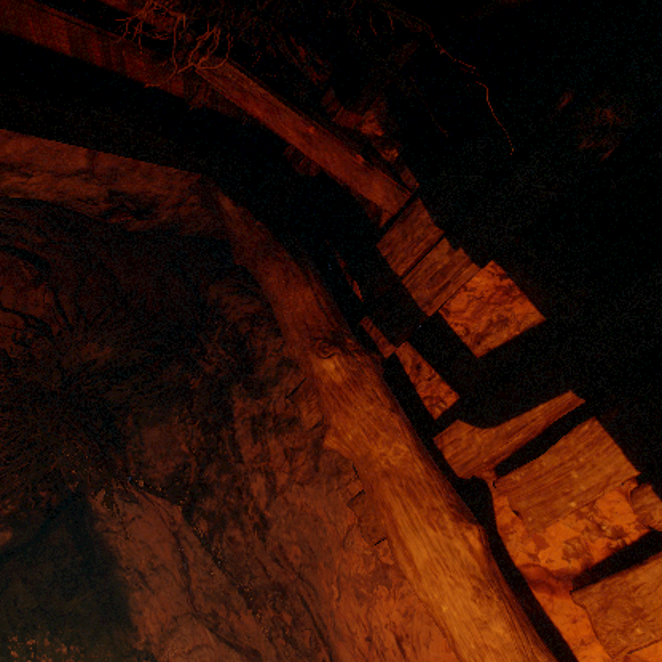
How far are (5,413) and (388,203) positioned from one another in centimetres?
309

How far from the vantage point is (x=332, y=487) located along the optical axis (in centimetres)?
340

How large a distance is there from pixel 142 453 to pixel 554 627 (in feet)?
10.2

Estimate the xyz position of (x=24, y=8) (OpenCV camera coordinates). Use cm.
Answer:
(-116, -122, 181)

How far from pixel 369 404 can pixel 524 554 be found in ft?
3.08

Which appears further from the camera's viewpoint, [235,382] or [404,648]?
[235,382]

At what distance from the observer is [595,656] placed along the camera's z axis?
2222 mm

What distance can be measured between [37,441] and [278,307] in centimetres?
241

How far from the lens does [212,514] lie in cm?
409

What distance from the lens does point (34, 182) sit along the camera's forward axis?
2.79 meters

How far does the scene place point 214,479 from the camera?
4.09m

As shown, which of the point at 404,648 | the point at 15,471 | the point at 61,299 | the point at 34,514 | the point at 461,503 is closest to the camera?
the point at 461,503

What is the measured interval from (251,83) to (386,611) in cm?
292

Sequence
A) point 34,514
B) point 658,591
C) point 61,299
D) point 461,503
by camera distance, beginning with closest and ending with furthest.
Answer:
point 658,591
point 461,503
point 61,299
point 34,514

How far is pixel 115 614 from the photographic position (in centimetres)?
495

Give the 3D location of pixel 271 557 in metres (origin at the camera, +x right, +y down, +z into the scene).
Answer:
(-0.41, 1.55, 3.80)

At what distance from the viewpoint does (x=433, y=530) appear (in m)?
2.27

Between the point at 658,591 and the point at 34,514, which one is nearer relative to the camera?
the point at 658,591

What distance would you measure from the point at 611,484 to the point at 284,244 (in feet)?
6.34

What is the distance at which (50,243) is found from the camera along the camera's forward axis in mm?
3423

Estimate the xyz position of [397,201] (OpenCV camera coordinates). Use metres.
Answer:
(0.36, -0.71, 2.69)

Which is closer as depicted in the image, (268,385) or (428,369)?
(428,369)

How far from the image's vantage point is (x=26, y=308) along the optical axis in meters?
3.38
